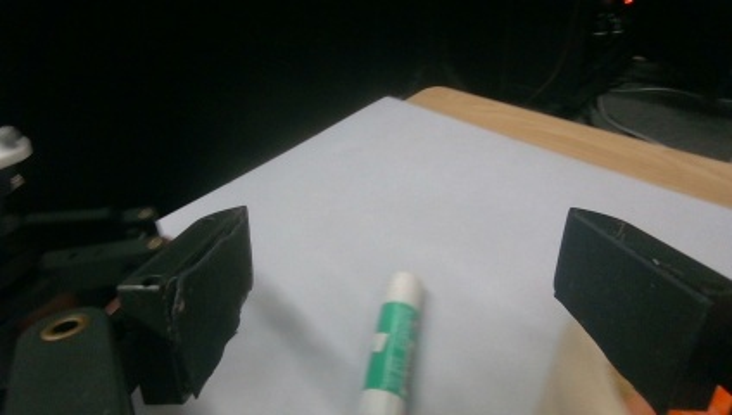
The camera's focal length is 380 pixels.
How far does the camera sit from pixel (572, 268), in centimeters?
The camera is 8.5 centimeters from pixel (572, 268).

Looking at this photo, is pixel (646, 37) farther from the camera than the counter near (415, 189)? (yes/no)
Yes.

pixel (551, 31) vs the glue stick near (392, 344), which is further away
I'd go with pixel (551, 31).

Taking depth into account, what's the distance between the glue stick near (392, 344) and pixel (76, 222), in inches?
That's roughly 6.9 inches.

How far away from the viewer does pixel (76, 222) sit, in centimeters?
Close to 17.8 centimeters.

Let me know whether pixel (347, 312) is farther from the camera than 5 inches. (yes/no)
Yes.

